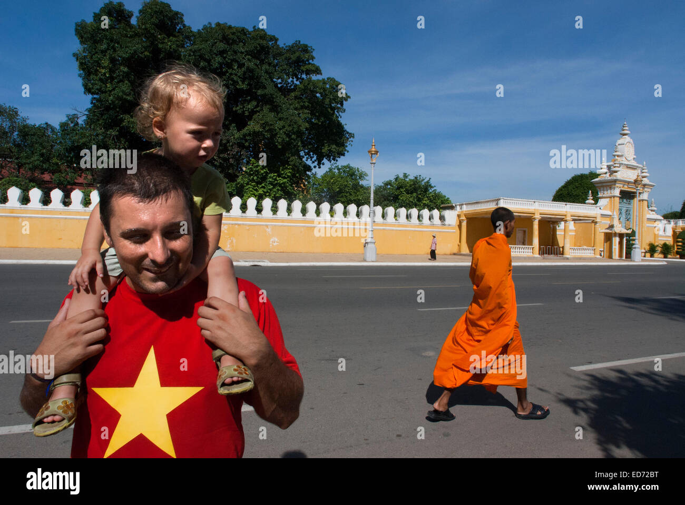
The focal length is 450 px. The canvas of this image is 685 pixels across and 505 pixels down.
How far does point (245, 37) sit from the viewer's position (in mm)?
29000

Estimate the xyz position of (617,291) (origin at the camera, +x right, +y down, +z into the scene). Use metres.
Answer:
(7.93, 1.14, 13.07)

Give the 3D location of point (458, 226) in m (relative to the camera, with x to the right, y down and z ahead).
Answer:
(7.93, -1.77, 31.06)

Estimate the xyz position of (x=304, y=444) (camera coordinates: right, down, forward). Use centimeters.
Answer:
(-28, 143, 336)

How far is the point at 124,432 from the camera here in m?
1.38

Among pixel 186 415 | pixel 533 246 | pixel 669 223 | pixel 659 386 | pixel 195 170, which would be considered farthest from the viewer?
pixel 669 223

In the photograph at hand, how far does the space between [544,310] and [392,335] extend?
4.22 meters

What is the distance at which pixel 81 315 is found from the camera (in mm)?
1355

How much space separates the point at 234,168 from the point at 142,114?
29.5 m

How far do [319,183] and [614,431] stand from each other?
46861 mm

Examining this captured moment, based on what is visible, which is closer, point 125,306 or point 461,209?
point 125,306

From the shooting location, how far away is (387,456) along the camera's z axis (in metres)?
3.21

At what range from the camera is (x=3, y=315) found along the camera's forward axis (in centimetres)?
702

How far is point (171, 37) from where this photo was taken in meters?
27.2

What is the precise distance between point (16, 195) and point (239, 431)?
74.3 ft

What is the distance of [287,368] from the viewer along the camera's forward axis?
1.49 m

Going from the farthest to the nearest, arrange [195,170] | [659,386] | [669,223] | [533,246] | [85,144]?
[669,223] > [533,246] > [85,144] > [659,386] > [195,170]

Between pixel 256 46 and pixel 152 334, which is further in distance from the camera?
pixel 256 46

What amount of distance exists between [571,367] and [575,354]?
66cm

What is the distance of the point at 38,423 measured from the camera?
136 centimetres

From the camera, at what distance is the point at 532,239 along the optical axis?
33.1 meters

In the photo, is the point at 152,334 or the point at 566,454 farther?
the point at 566,454
